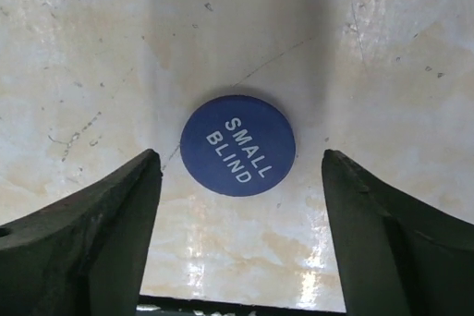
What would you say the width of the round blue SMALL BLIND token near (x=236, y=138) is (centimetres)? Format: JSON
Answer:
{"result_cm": 4.2}
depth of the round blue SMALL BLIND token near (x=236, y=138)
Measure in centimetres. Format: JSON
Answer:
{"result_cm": 14.4}
